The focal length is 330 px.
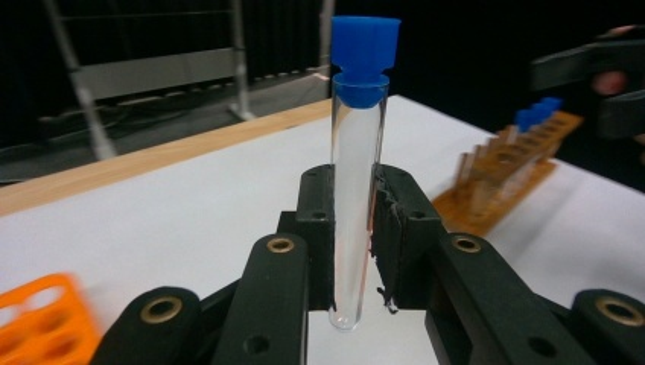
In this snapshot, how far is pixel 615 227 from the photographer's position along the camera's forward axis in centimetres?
39.0

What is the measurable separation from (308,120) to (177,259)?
1.227 feet

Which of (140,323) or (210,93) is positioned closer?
(140,323)

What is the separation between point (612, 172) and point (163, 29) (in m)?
2.007

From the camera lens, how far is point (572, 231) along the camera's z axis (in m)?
0.378

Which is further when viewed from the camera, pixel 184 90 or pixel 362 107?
pixel 184 90

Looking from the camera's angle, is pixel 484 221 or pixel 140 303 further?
pixel 484 221

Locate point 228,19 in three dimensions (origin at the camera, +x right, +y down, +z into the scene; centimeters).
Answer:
(-57.5, -100.6, 201.1)

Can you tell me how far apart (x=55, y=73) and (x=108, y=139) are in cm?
45.0

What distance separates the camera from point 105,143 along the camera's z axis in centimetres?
155.7

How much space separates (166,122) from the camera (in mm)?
1869

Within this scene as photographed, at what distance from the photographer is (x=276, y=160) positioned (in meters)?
0.462

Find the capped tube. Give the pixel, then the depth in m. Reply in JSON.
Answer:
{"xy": [358, 175], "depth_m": 0.086}

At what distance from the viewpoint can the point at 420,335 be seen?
264 mm

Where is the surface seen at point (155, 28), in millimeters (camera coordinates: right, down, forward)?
(-883, -821, 1734)

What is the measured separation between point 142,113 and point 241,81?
24.87 inches

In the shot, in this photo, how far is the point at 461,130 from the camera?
585mm

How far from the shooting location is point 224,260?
1.026 ft
